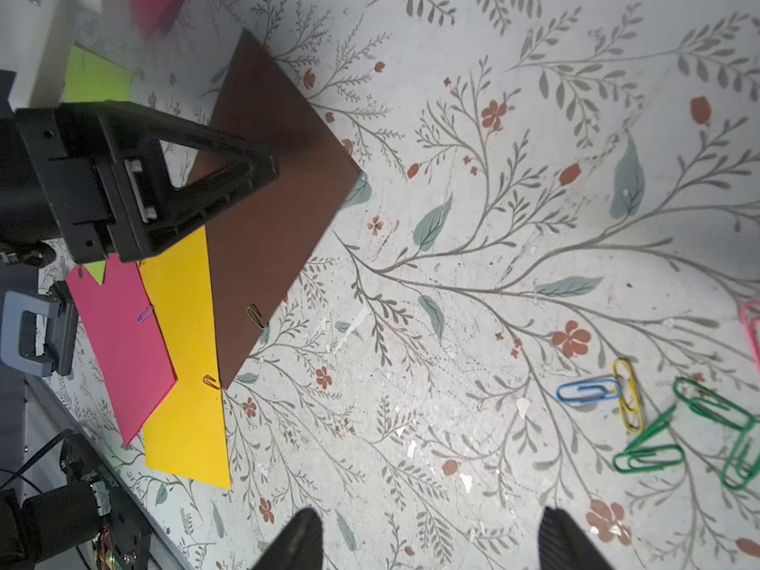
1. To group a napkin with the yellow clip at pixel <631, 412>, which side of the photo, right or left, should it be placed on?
right
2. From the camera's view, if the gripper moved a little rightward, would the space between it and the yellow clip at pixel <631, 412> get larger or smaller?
smaller
